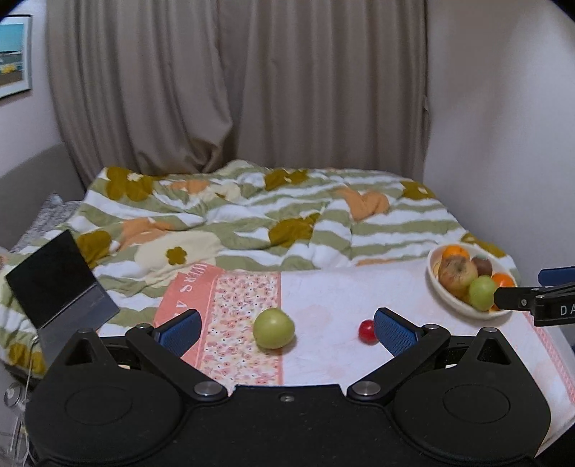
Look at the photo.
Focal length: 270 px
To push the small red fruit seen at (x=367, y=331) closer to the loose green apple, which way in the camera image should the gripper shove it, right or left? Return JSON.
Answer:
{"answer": "left"}
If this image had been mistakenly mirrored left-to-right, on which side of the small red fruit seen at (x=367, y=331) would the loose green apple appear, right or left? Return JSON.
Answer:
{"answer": "right"}
